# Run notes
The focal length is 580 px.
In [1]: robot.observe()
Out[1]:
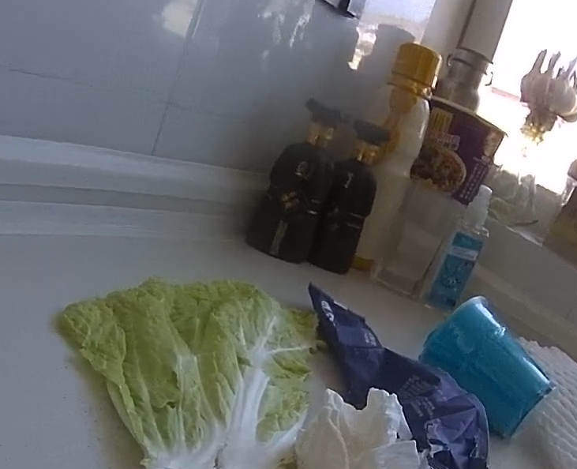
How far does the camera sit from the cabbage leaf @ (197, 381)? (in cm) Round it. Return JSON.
{"result_cm": 27}
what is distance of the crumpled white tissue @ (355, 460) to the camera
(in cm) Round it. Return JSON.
{"result_cm": 21}
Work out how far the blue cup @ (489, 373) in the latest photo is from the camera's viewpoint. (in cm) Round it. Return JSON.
{"result_cm": 36}
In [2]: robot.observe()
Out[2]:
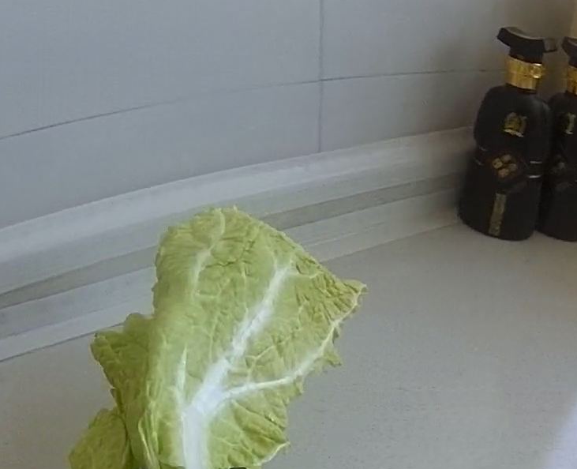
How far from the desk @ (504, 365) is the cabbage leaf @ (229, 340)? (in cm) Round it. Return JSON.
{"result_cm": 22}
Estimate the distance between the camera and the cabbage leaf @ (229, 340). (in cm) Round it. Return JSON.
{"result_cm": 13}
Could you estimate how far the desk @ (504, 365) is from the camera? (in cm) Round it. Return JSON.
{"result_cm": 30}
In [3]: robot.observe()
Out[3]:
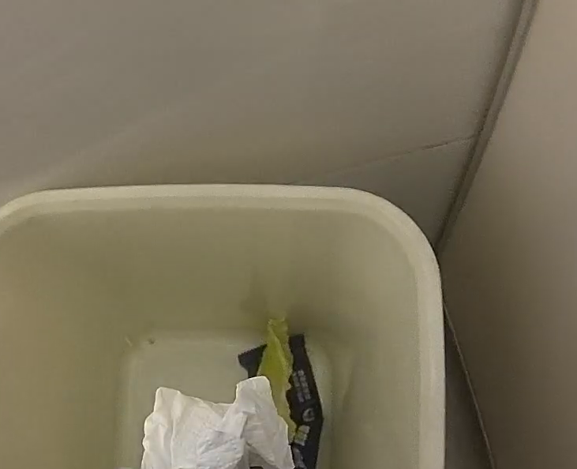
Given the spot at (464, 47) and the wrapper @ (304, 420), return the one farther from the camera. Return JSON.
{"result": "wrapper @ (304, 420)"}
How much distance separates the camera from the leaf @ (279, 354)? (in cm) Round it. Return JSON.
{"result_cm": 39}
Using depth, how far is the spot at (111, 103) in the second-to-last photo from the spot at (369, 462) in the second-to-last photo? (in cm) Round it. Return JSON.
{"result_cm": 21}
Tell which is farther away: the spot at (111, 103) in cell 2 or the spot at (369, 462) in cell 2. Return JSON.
{"result": "spot at (111, 103) in cell 2"}
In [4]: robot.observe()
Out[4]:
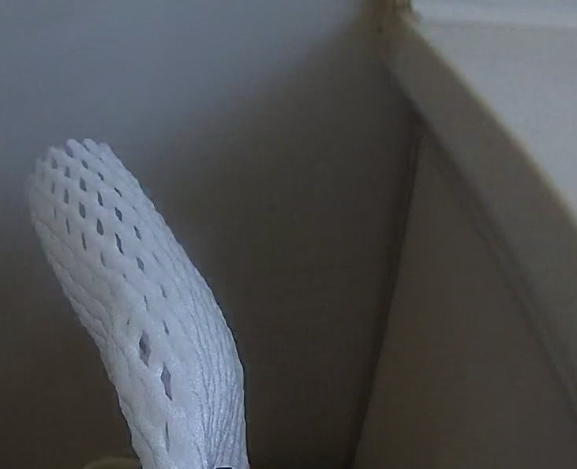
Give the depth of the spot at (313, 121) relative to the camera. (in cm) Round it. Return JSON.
{"result_cm": 32}
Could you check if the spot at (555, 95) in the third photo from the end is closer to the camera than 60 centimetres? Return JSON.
{"result": true}
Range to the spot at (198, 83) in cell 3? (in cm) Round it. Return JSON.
{"result_cm": 23}
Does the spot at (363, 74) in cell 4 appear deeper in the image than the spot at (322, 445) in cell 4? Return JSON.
{"result": false}
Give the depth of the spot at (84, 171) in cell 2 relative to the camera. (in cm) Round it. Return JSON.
{"result_cm": 30}
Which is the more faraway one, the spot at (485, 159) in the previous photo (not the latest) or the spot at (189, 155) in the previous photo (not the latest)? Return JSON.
{"result": "spot at (485, 159) in the previous photo (not the latest)"}
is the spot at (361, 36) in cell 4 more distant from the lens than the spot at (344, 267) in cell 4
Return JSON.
{"result": false}
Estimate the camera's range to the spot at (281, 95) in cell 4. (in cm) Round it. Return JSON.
{"result_cm": 31}
